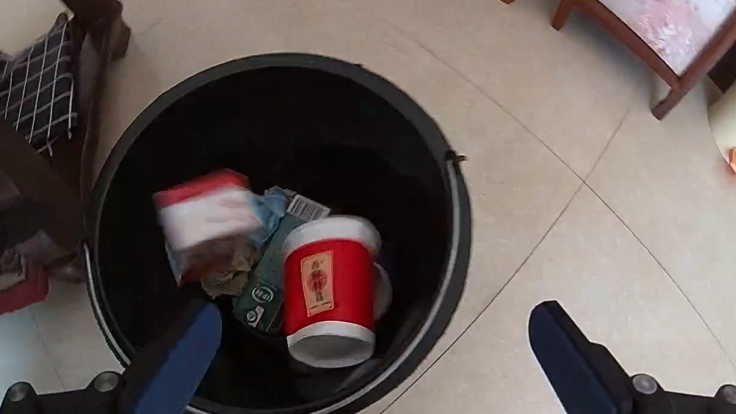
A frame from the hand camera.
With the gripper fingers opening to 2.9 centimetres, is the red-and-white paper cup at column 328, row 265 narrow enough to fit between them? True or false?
false
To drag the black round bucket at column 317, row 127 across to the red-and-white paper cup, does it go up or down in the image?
down
